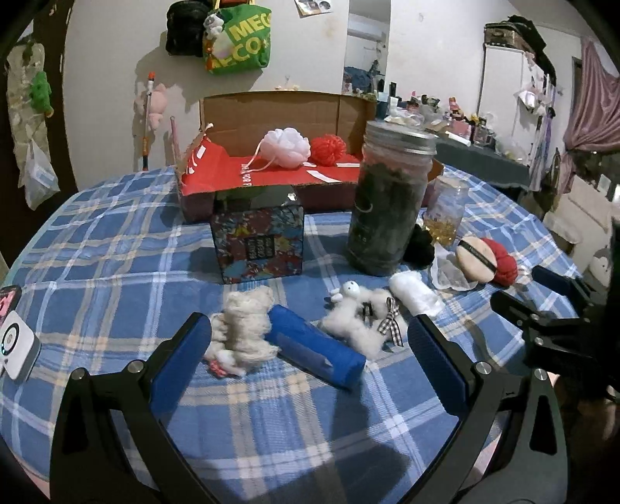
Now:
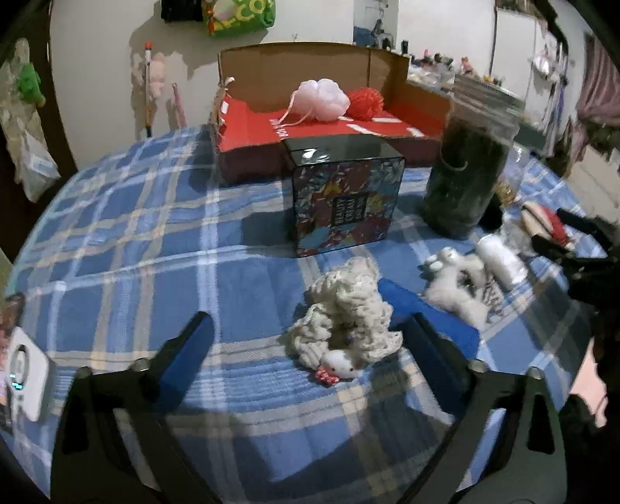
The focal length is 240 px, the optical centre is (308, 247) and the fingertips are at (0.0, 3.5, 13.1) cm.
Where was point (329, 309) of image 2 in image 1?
[225, 318]
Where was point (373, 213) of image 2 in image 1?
[283, 251]
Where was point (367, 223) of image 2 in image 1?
[279, 259]
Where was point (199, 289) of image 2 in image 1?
[150, 299]
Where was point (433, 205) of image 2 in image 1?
[350, 245]
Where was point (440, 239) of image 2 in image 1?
[354, 275]
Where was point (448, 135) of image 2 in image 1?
[359, 181]
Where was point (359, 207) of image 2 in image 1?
[268, 246]
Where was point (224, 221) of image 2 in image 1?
[178, 252]
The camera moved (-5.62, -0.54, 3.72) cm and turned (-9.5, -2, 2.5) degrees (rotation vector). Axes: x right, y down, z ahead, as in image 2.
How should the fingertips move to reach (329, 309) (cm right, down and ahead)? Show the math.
In image 1: (225, 318)
Lens distortion: too large to triangulate
Depth ≈ 10.8 cm
Right of the camera = (x − centre x) × depth ÷ focal length = (329 − 308) × 10.8 ÷ 240 = 0.9 cm
Down from the camera = (y − centre y) × depth ÷ focal length = (309 − 247) × 10.8 ÷ 240 = 2.8 cm
Offset = (right, down, depth) − fingertips = (0.9, 2.8, 10.8) − (0.0, 3.5, 13.1) = (0.9, -0.7, -2.3) cm
If I closed now, would that point be between the fingertips? maybe
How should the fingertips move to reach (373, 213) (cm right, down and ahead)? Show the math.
In image 1: (283, 251)
Lens distortion: small
Corrected for the turn = (283, 251) rotated by (9.5, 2, -2.5) degrees = (291, 212)
Parallax in x = 291 − 373 = -82 px
Pixels from centre = 291 − 308 = -17 px
Depth = (focal length × move right − pixels from centre × move ahead) ÷ parallax = (240 × (-5.62) − (-17) × 3.72) ÷ (-82) = (-1348.8 − (-63.24)) ÷ (-82) = -1285.56 ÷ (-82) = 15.7 cm
Right of the camera ≈ 4.4 cm
Down from the camera ≈ -2.3 cm
Offset = (right, down, depth) − fingertips = (4.4, -2.3, 15.7) − (0.0, 3.5, 13.1) = (4.4, -5.8, 2.6) cm
If I closed now, would that point be between the fingertips? no
